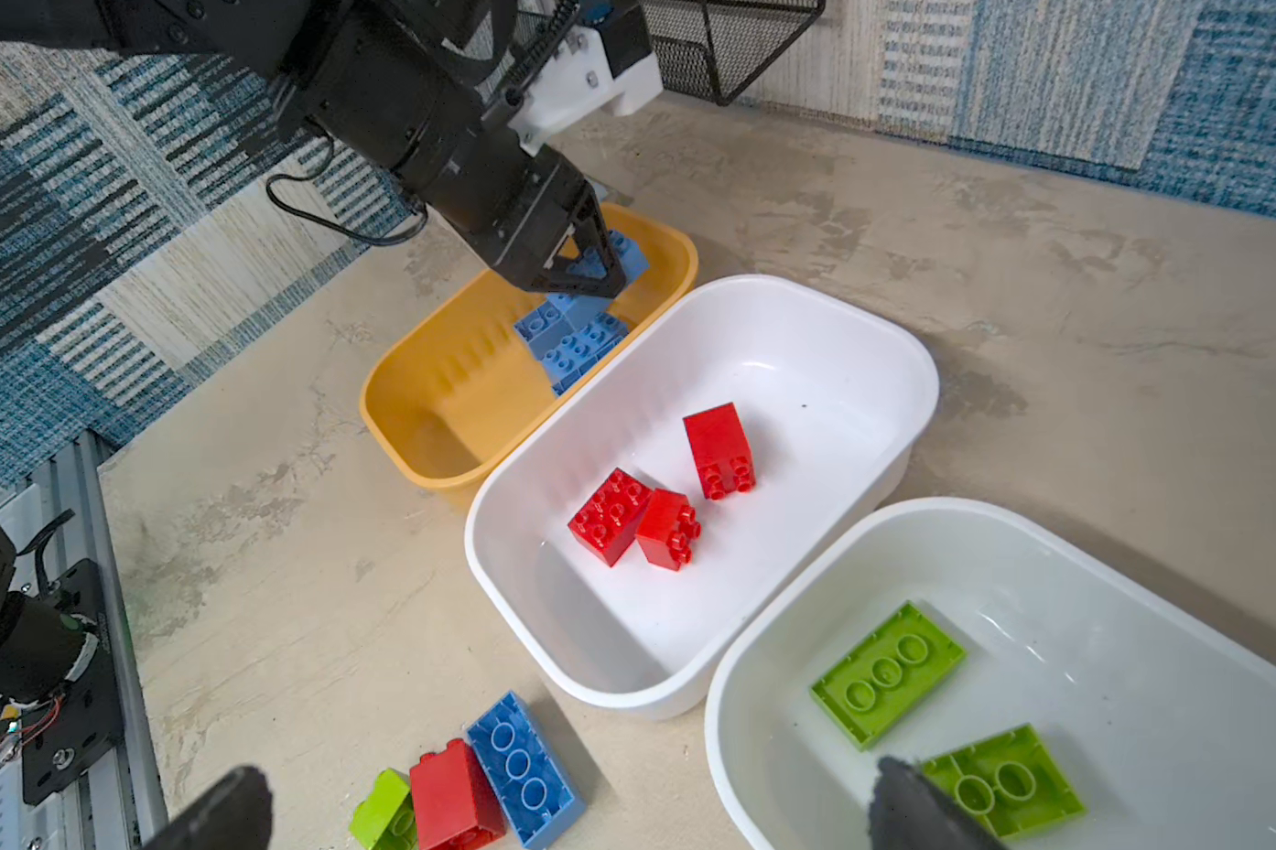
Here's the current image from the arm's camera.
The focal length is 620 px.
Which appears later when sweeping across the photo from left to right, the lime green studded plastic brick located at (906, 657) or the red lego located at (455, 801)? The lime green studded plastic brick.
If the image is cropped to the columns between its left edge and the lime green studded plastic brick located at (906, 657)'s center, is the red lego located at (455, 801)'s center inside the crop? Yes.
